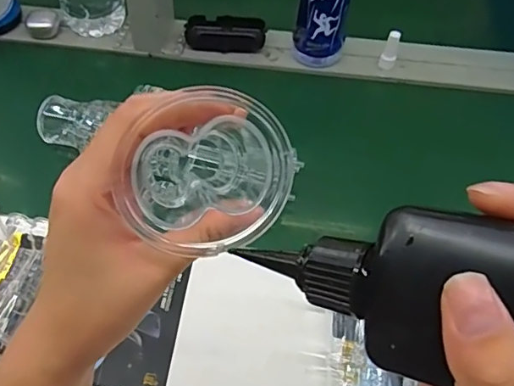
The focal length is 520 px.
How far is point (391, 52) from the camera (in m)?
0.677
